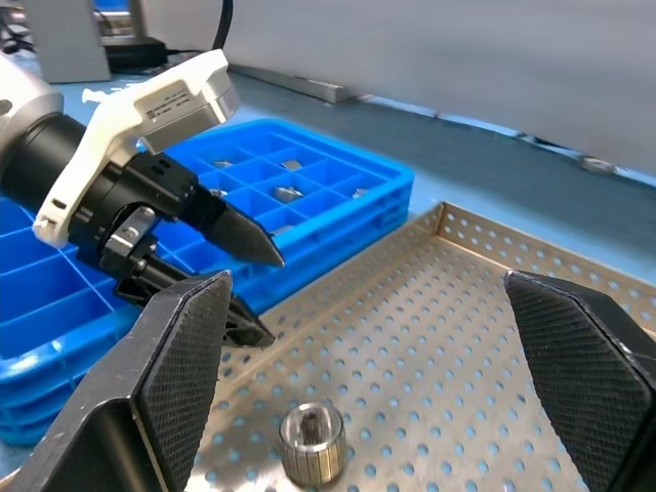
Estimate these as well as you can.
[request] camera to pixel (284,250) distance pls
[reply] ~28.8 cm
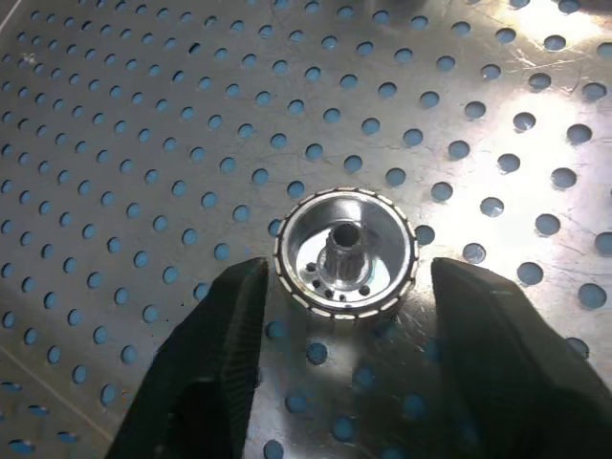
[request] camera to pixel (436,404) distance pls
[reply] ~9.7 cm
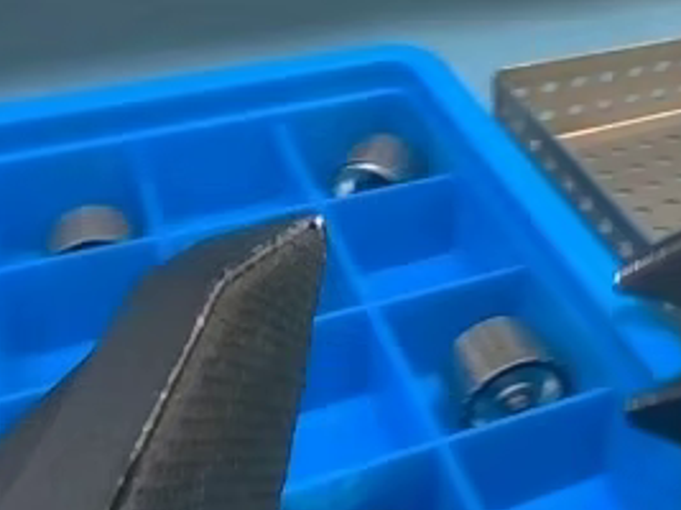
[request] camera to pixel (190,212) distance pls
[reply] ~37.7 cm
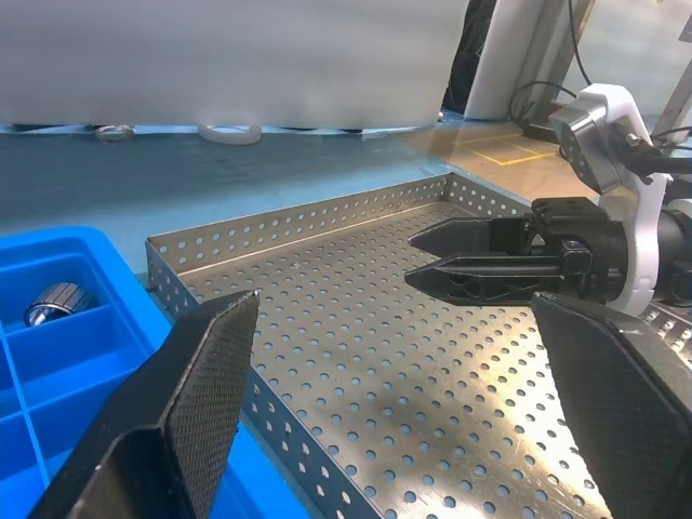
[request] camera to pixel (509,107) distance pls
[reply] ~107.1 cm
